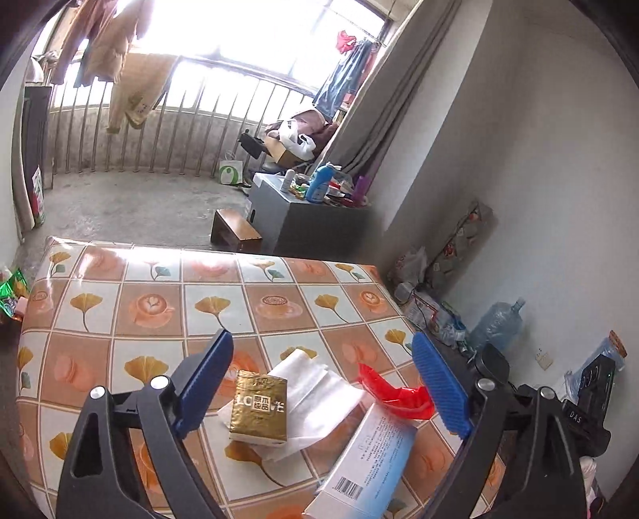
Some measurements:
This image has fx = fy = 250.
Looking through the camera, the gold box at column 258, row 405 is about 0.202 m away.
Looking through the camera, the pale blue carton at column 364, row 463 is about 0.181 m away.
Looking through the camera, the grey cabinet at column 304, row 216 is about 1.057 m away.
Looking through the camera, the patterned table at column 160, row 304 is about 0.278 m away.
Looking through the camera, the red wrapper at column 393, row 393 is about 0.250 m away.
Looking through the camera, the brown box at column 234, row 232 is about 1.057 m away.
